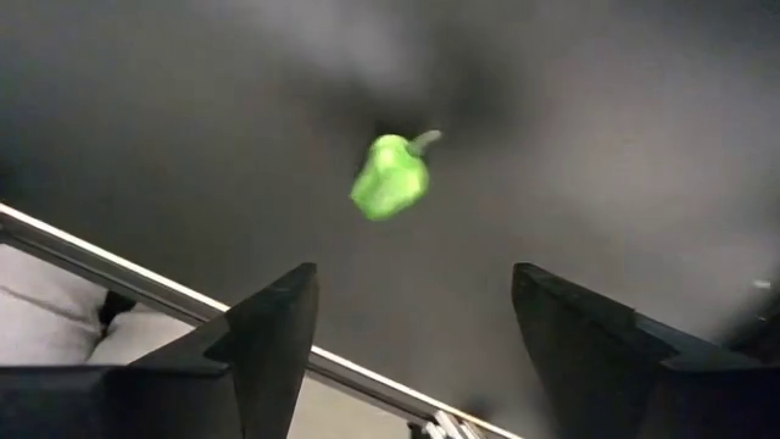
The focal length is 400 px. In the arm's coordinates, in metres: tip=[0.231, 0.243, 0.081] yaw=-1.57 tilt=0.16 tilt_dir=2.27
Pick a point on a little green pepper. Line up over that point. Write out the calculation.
Little green pepper: pixel (390, 179)
Spot straight below the gripper: (433, 172)
Gap right in the picture ≈ -0.017 m
Gap up in the picture ≈ 0.007 m
Picture right, in the arm's axes = (cos(yaw), sin(yaw)) = (cos(-1.57), sin(-1.57)) = (0.001, -1.000)
Picture up, in the arm's axes = (-sin(yaw), cos(yaw)) = (1.000, 0.001)
Move = gap right × picture right + gap up × picture up = -0.017 × (0.001, -1.000) + 0.007 × (1.000, 0.001) = (0.007, 0.017) m
Goal = tip + move = (0.231, 0.243) + (0.007, 0.017) = (0.238, 0.260) m
Length of the move = √(0.007² + 0.017²) = 0.018 m
Lined up to begin with (within 0.02 m)? 0.018 < 0.02, so yes
